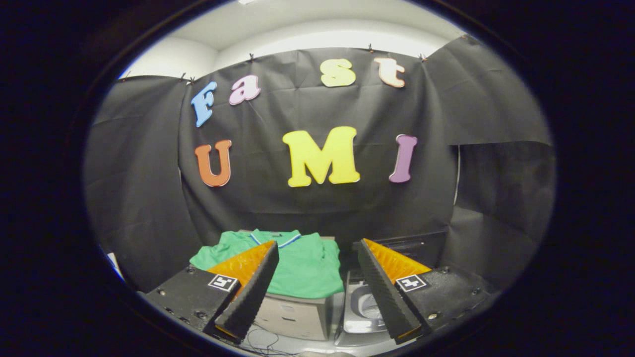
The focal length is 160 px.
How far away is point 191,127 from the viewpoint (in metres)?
0.790

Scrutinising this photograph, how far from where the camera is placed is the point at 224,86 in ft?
2.374

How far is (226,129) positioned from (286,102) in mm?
401

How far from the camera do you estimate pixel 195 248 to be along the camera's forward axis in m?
0.834

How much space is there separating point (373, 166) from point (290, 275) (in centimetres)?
69.2

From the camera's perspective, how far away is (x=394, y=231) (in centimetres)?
90.1

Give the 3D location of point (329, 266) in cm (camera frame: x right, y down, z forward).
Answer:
(2.1, 22.6, 35.2)

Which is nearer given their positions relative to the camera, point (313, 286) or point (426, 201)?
point (313, 286)

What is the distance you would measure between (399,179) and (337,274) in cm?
70.1

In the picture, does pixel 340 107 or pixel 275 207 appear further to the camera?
pixel 275 207

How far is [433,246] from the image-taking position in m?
0.458

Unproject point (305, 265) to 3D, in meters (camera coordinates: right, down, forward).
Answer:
(-0.039, 0.227, 0.358)

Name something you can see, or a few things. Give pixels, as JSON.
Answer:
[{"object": "pale box", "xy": [293, 315]}]

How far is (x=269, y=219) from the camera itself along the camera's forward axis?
3.014 ft

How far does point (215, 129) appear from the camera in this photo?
797 mm

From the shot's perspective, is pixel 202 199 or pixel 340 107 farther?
pixel 202 199

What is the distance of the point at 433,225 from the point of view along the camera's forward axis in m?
0.805

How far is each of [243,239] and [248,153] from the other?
1.817 feet
